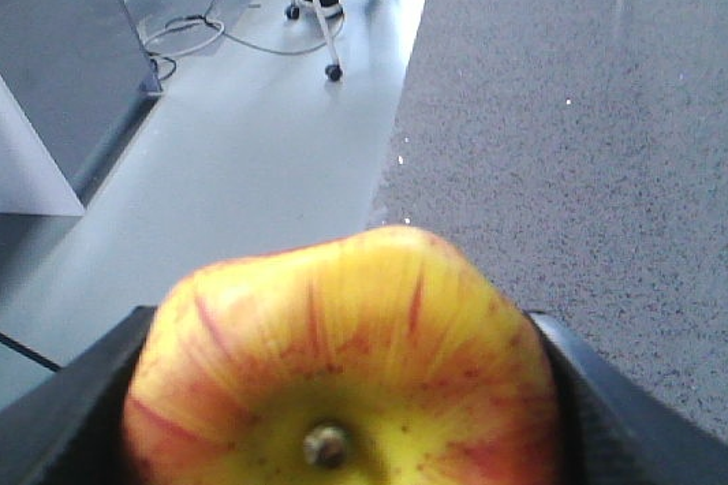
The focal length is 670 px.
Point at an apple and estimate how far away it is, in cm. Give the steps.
Pixel: (348, 387)
Edge pixels: (131, 382), (553, 382)
Apparent size = 553 - 131 = 422 px
Real size ≈ 5.9 cm
Distance = focal length · real size / apparent size = 670 · 5.9 / 422 = 9.4 cm
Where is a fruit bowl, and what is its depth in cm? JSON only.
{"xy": [33, 470], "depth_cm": 7.1}
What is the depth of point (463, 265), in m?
0.097
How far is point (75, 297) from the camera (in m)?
1.832
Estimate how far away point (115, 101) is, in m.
2.264
